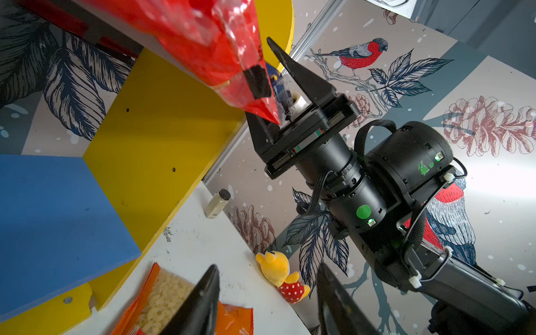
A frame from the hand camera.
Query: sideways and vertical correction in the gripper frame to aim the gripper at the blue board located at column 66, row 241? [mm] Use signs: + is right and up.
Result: [-245, -94]
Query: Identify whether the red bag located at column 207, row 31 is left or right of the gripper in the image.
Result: left
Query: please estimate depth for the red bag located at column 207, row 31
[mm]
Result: 75
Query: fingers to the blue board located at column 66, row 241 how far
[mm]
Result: 282
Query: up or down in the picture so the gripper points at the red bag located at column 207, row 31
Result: up
